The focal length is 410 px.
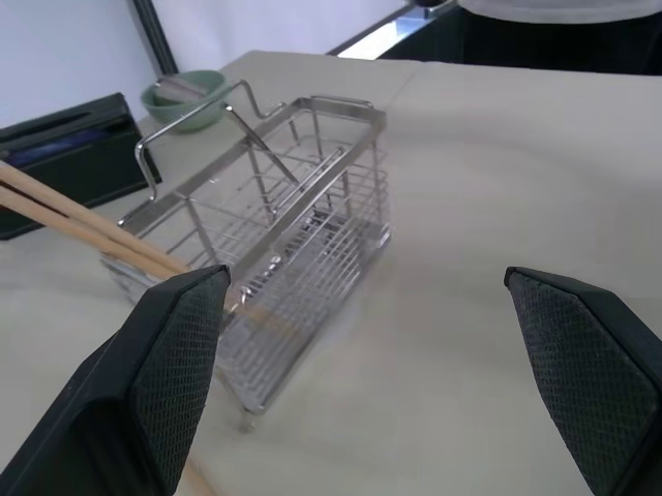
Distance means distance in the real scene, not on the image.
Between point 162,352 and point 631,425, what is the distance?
0.072 meters

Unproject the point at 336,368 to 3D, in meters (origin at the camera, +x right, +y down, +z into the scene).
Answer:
(0.005, 0.086, 0.298)

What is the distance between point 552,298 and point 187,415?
0.074m

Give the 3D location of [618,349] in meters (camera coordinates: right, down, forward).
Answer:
(0.045, 0.016, 0.063)

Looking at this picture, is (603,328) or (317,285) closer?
(603,328)

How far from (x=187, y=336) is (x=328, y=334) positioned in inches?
9.94

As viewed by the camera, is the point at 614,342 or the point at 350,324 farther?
the point at 350,324

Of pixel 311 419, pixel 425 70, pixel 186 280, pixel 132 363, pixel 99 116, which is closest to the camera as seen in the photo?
pixel 132 363

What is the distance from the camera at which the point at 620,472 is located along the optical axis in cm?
6.3

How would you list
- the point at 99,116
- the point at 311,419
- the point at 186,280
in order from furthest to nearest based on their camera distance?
the point at 99,116 → the point at 311,419 → the point at 186,280

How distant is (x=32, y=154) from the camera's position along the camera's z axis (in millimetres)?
456

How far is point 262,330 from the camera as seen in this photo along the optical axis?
0.912 ft

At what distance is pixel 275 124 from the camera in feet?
1.011

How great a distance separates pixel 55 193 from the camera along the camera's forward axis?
207mm

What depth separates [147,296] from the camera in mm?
75

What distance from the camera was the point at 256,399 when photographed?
0.939 feet

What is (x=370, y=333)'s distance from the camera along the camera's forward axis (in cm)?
31.6

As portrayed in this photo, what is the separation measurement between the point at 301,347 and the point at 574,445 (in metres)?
0.249

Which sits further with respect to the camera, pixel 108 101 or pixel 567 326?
pixel 108 101

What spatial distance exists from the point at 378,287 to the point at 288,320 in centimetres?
8.9

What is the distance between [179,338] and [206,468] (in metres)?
0.230

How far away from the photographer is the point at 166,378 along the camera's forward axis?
66 millimetres

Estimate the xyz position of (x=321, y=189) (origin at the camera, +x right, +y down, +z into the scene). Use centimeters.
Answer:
(-0.5, -3.7, 24.9)
